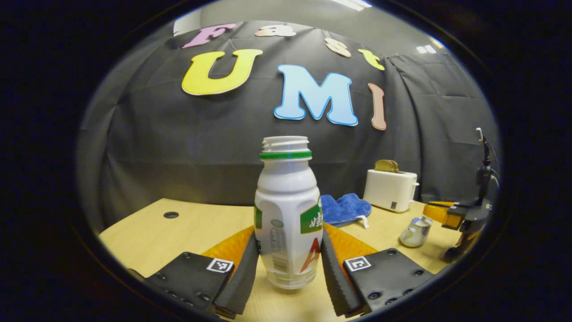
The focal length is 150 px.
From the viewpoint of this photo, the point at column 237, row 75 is forty-five centimetres away.
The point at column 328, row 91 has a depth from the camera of fifty-five centimetres.
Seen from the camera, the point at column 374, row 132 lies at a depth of sixty-three centimetres.
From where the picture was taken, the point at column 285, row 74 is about forty-nine centimetres away.
